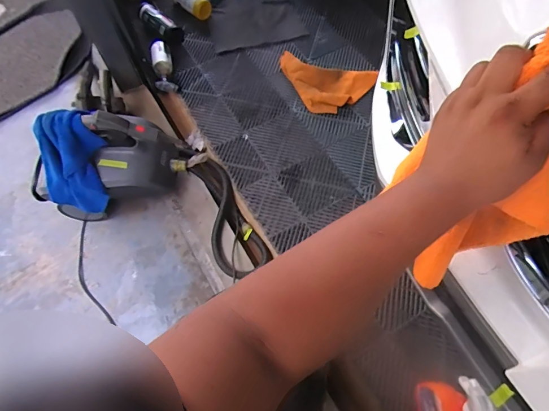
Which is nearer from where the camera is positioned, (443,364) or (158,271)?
(443,364)

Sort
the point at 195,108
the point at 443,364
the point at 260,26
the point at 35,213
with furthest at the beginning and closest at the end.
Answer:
1. the point at 260,26
2. the point at 195,108
3. the point at 35,213
4. the point at 443,364

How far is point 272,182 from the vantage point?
1.23m

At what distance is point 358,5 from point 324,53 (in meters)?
0.36

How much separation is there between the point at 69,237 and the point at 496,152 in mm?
1230

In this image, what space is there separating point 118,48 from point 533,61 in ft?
4.81

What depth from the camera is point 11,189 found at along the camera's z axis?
1301mm

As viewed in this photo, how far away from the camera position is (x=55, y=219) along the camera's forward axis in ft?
4.03

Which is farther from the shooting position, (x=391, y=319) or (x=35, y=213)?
(x=35, y=213)

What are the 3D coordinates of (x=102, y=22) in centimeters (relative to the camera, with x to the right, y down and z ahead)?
(-64.7, -69.0, 139.2)

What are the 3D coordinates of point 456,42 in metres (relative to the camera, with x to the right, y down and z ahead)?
(0.225, -0.202, 0.459)

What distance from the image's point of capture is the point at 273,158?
4.150ft

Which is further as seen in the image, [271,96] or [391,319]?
[271,96]

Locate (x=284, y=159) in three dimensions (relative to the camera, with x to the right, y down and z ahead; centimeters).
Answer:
(3.4, -15.7, 125.8)

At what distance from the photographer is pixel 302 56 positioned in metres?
1.52

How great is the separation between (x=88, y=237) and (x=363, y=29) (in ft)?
4.47

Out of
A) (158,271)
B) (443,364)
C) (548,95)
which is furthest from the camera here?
(158,271)

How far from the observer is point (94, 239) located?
118.6 centimetres

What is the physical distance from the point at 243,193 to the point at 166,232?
273mm

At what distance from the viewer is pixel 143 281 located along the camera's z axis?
43.54 inches

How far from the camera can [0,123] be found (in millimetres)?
1428

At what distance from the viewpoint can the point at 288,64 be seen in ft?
4.60

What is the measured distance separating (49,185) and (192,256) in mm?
441
